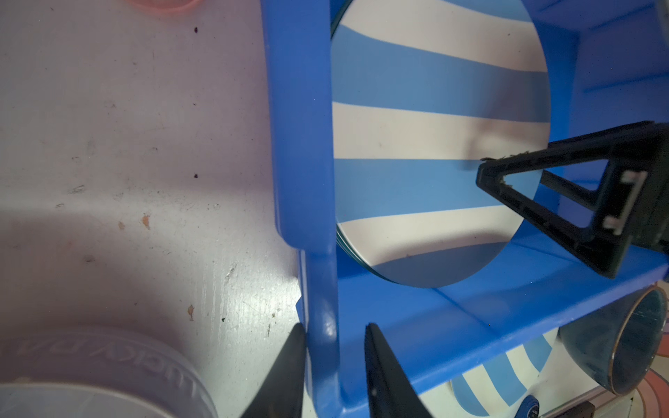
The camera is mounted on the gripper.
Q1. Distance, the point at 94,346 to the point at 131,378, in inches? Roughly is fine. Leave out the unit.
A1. 1

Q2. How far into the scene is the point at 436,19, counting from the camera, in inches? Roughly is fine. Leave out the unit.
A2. 6

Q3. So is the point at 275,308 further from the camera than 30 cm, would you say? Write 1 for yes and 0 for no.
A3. 0

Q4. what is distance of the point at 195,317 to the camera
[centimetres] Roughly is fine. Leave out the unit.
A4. 16

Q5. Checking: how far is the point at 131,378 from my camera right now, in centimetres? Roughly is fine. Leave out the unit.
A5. 10

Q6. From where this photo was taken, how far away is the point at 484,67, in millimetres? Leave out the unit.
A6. 165

